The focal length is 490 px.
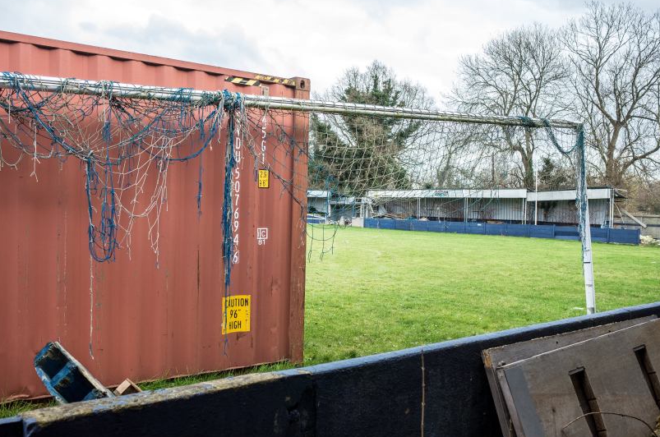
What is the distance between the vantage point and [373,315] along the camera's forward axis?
8.54 m

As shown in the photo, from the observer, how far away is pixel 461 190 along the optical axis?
27.5 feet

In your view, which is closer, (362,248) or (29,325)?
(29,325)

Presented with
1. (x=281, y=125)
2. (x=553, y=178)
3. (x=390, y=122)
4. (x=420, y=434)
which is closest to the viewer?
(x=420, y=434)

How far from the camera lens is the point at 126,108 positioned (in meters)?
4.62

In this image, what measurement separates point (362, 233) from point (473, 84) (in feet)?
39.2

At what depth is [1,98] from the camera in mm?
4014

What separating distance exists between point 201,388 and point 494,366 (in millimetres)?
1813

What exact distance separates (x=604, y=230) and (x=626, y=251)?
6.40 meters

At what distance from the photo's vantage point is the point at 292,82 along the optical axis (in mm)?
5668

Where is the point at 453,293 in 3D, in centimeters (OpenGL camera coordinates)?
(264, -161, -1066)

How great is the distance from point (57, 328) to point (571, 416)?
4.19 metres

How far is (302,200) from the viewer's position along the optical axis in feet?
18.7

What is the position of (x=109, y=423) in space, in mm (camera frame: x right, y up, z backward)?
(-823, -766, -1804)

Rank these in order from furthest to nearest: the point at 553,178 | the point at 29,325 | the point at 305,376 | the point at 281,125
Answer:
the point at 553,178, the point at 281,125, the point at 29,325, the point at 305,376

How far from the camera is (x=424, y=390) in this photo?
9.30ft

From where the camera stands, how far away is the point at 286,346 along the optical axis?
5681 mm

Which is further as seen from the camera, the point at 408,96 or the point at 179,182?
the point at 408,96

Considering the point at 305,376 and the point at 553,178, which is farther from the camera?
the point at 553,178

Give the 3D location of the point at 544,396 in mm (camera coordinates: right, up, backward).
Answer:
(1301, -1081, -3031)

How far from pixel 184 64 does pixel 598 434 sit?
4.76 meters

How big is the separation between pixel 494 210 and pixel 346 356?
94.0ft

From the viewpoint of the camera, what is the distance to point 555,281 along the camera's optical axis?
41.4 ft
